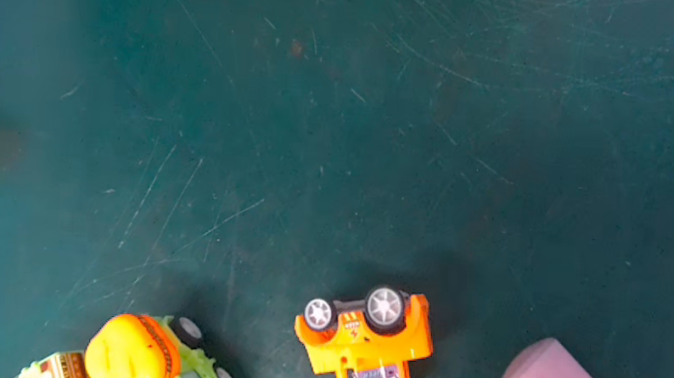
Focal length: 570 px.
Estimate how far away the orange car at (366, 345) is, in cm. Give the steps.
Physical size ≈ 4.2 cm
Opposite edges: (307, 352), (431, 339)
Size in the image = sqrt((431 - 307)^2 + (352 - 339)^2) = 125 px
Depth = focal length * physical size / size in the image = 570 * 4.2 / 125 = 19.2 cm
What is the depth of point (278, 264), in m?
0.226
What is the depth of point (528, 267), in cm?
20.3
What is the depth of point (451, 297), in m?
0.207
